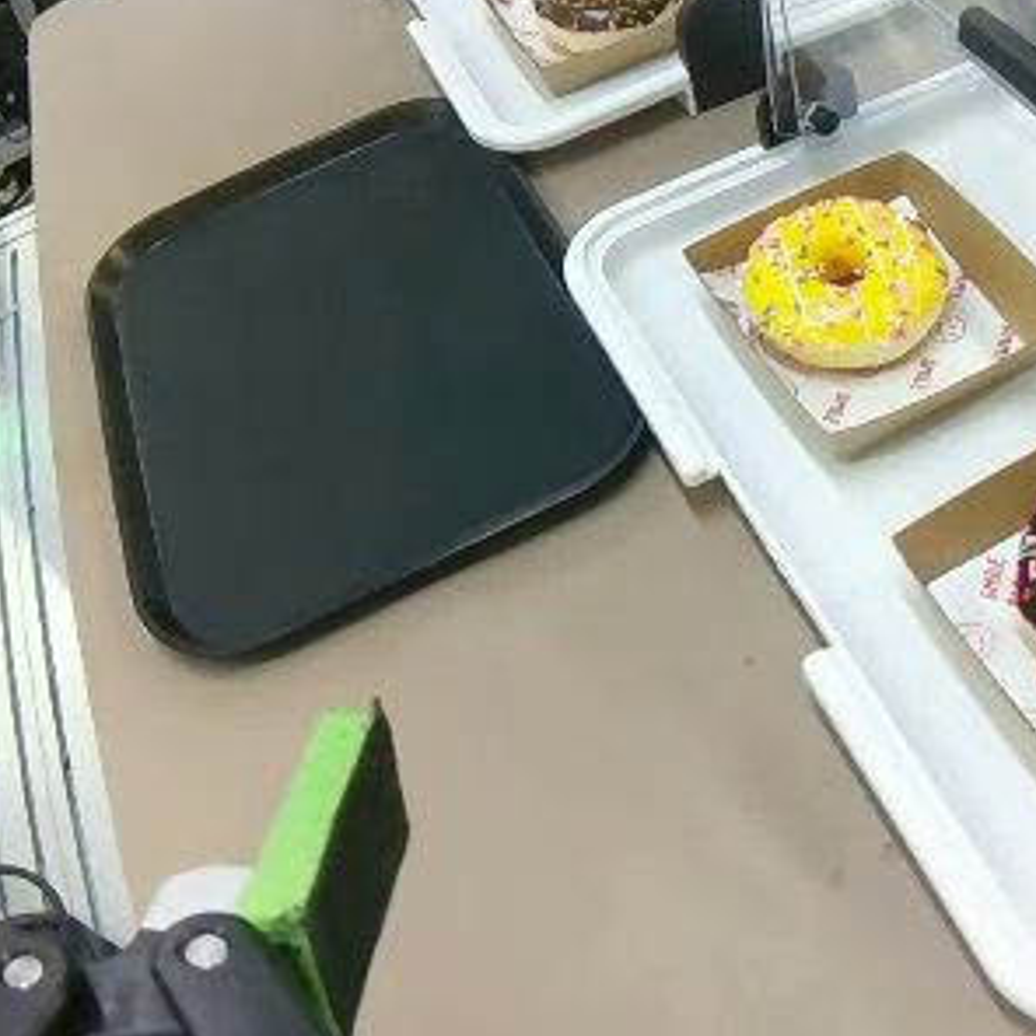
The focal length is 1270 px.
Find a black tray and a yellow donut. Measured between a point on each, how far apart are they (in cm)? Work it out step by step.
Black tray: at (348, 365), depth: about 63.8 cm
Yellow donut: at (841, 278), depth: about 58.5 cm
Gap in the image plane: about 25.1 cm
Depth gap = 63.8 - 58.5 = 5.3 cm
Distance = sqrt(gap in the image plane^2 + depth gap^2) = sqrt(25.1^2 + 5.3^2) = 25.7 cm
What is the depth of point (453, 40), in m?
0.824
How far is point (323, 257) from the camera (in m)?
0.699
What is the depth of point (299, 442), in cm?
60.8
